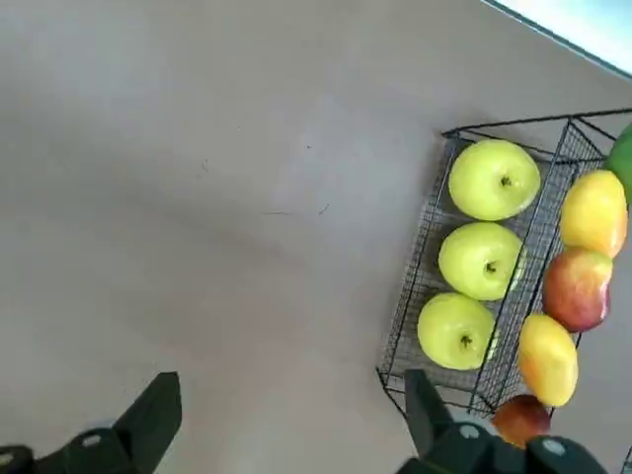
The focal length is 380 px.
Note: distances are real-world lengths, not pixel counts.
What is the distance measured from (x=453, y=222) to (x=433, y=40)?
0.273m

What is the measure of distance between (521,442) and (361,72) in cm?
51.8

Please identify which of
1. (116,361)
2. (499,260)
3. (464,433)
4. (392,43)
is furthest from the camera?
(116,361)

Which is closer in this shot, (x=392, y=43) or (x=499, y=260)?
(x=499, y=260)

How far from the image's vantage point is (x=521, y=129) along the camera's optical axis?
0.577 meters

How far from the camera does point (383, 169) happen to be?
0.585 m

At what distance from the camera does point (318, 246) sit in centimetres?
59.9

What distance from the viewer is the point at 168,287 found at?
0.600 metres

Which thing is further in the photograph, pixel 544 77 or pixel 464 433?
pixel 544 77

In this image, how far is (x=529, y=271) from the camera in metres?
0.602

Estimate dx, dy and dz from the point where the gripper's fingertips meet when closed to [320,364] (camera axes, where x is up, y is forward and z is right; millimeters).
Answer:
(-152, 470, 14)

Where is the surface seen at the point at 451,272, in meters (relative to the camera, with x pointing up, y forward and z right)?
(-0.047, 0.536, 0.189)

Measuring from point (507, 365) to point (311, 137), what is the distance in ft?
1.593

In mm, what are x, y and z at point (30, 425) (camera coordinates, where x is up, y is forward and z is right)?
(-307, 625, -472)

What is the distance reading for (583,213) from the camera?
0.393 meters

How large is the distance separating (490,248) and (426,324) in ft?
0.465

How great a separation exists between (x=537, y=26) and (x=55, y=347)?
2.948 ft

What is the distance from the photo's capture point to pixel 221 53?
0.555 meters

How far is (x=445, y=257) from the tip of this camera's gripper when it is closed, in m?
0.436

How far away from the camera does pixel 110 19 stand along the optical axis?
54.4 centimetres

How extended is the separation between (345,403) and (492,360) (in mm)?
252

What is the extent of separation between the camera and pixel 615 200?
1.255 feet

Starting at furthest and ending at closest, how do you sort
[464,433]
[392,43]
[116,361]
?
[116,361] → [392,43] → [464,433]

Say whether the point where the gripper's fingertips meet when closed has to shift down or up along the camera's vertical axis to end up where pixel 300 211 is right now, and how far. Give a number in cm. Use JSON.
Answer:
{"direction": "up", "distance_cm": 9.6}

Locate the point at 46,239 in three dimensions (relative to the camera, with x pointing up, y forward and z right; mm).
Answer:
(-1, 585, -417)

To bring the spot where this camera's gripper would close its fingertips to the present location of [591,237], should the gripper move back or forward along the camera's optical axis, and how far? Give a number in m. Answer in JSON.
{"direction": "forward", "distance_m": 0.244}

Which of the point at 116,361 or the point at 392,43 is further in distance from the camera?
the point at 116,361
